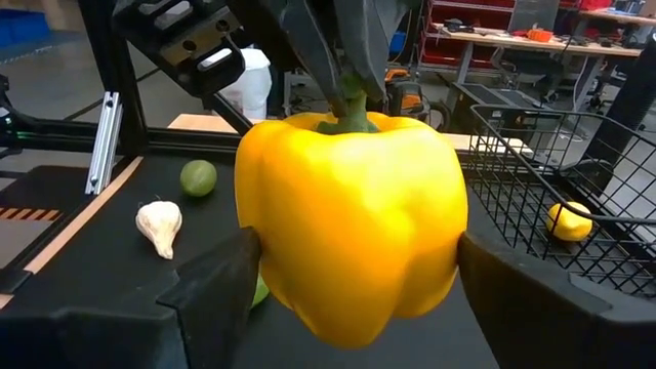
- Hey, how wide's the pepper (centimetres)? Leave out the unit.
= 6.6
